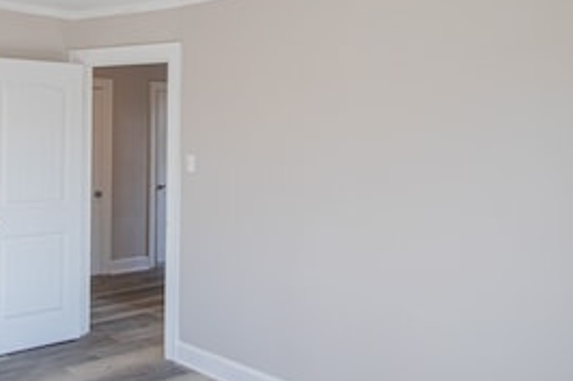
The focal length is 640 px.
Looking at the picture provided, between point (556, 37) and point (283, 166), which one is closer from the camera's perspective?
point (556, 37)

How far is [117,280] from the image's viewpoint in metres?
6.63

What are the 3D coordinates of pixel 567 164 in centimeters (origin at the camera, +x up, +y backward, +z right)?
(12, -288, 109)

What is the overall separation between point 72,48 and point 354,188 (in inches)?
101

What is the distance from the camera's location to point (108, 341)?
478 cm

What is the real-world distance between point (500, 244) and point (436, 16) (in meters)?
1.07

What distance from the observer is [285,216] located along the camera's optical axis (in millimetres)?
3803

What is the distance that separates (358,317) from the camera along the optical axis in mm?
3544

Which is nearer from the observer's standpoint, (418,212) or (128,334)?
(418,212)

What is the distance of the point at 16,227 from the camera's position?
431cm

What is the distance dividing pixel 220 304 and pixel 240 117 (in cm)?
121

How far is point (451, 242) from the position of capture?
126 inches

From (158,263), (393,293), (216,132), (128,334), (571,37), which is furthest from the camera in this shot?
(158,263)

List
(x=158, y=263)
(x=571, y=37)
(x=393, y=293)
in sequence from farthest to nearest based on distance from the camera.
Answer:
(x=158, y=263)
(x=393, y=293)
(x=571, y=37)

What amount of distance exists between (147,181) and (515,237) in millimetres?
4885

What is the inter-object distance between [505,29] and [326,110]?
3.20 feet

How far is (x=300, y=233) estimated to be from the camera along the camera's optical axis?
374 cm

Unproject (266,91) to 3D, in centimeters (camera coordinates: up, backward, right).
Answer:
(59, -383, -14)

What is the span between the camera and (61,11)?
455cm

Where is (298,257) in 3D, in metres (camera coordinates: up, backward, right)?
(-0.36, -3.76, 0.04)

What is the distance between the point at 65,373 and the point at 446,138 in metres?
2.73

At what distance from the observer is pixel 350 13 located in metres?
3.46

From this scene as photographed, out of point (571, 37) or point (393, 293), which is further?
point (393, 293)
